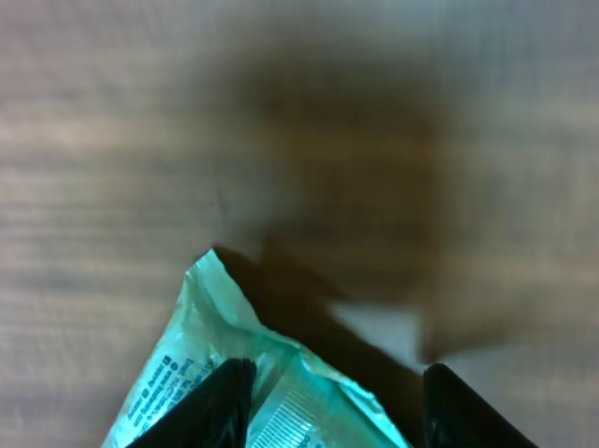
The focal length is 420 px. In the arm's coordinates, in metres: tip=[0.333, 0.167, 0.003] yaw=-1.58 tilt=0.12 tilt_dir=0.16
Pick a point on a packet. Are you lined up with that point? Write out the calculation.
Packet: pixel (320, 422)
Going straight down, the gripper lands at: (339, 376)
Error right in the picture ≈ -0.004 m
Error up in the picture ≈ -0.010 m
Picture right, in the arm's axes = (cos(yaw), sin(yaw)) = (cos(-1.58), sin(-1.58)) = (-0.009, -1.000)
Picture up, in the arm's axes = (-sin(yaw), cos(yaw)) = (1.000, -0.009)
Move = error right × picture right + error up × picture up = -0.004 × (-0.009, -1.000) + (-0.010) × (1.000, -0.009) = (-0.010, 0.004) m
New position = tip + move = (0.333, 0.167) + (-0.010, 0.004) = (0.323, 0.171) m
Length of the move = √((-0.010)² + 0.004²) = 0.011 m
Lined up (within 0.02 m)? 0.011 < 0.02, so yes
